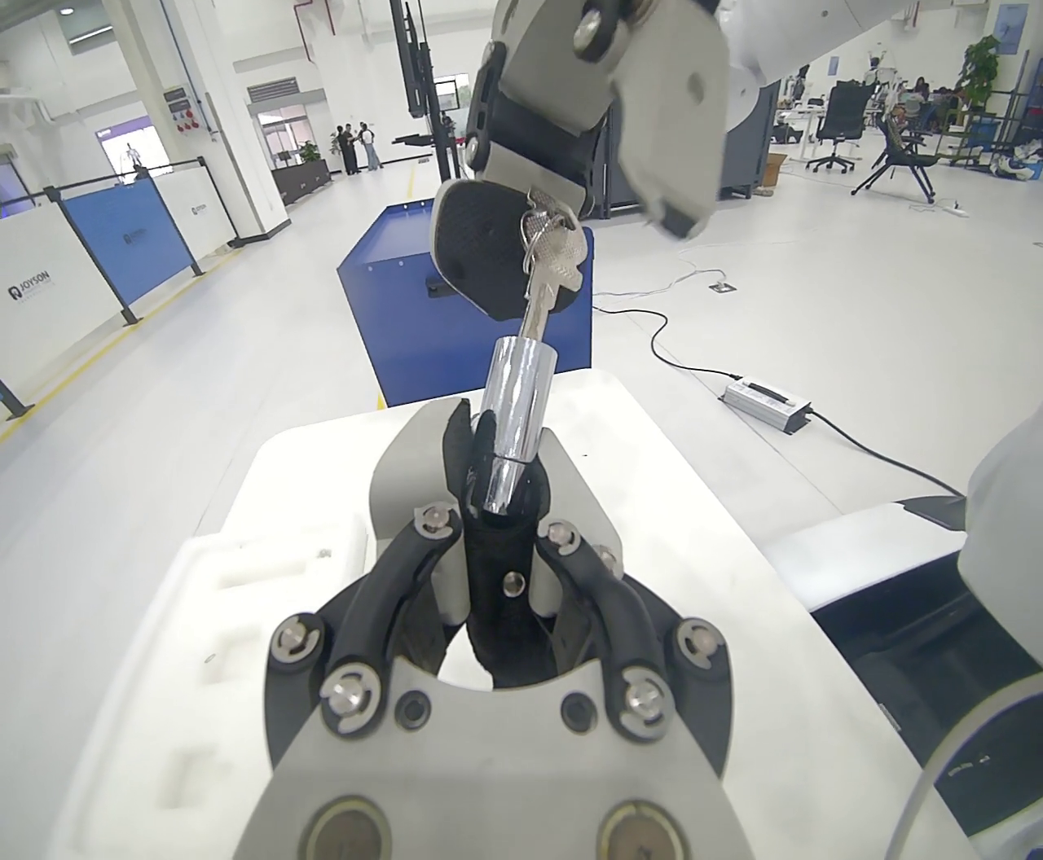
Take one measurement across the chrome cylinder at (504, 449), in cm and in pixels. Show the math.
Real size ≈ 5.1 cm
Opposite edges: (491, 512), (528, 338)
Size in the image = sqrt((528 - 491)^2 + (512 - 338)^2) = 178 px
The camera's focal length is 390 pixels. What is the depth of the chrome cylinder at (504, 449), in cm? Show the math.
Distance = focal length * real size / size in the image = 390 * 5.1 / 178 = 11.2 cm
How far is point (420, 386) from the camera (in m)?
0.73
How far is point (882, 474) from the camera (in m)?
1.14
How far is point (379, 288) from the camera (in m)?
0.62
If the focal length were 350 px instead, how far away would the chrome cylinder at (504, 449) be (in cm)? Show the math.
Distance = focal length * real size / size in the image = 350 * 5.1 / 178 = 10.0 cm
